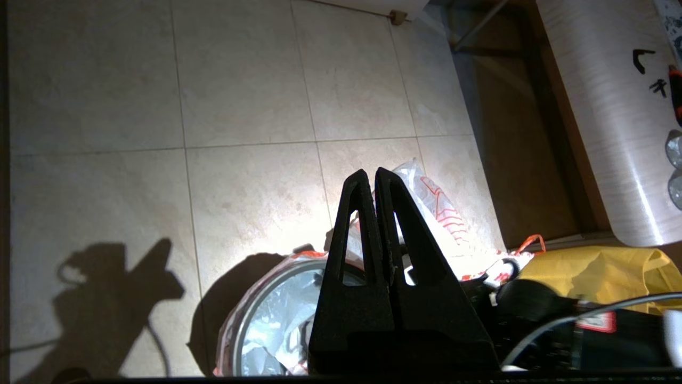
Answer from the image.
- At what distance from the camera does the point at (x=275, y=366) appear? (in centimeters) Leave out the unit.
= 53.4
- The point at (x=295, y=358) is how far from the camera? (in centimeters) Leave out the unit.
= 57.4
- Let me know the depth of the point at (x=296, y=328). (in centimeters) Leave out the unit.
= 58.4
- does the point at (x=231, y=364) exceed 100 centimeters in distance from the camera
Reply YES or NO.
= NO.
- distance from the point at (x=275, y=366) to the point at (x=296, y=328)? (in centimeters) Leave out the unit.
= 6.9
